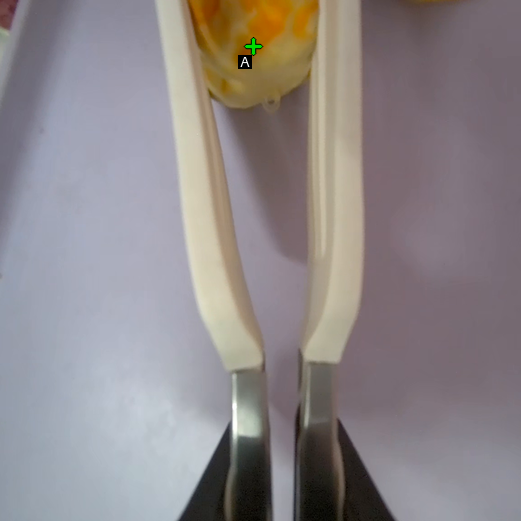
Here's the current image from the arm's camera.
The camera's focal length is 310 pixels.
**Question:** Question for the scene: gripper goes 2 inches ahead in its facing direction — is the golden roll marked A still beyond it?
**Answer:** No.

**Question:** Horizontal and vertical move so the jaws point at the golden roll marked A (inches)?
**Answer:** 0 inches to the left, 4 inches up.

